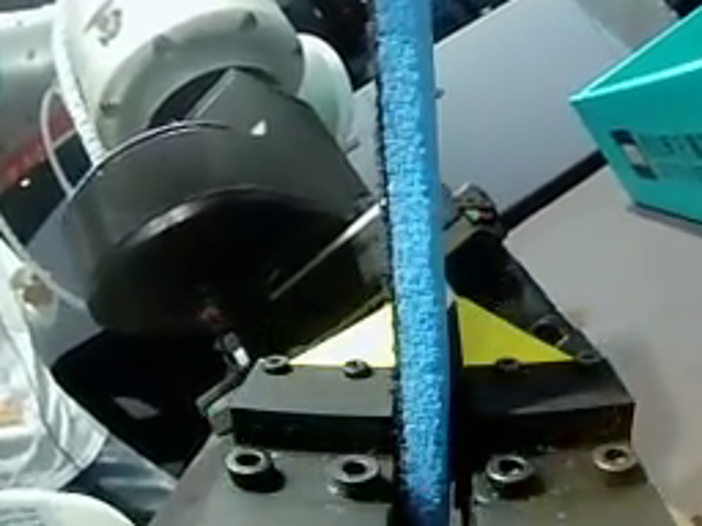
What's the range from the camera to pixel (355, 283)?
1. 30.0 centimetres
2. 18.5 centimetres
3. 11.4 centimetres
2
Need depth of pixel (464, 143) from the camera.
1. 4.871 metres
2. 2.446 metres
2
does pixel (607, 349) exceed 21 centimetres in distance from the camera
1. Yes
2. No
1
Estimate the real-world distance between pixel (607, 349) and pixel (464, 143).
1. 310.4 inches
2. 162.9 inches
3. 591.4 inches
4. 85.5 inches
4
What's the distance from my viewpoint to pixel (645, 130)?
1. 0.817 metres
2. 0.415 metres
2
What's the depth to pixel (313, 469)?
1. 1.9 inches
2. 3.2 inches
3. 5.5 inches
2
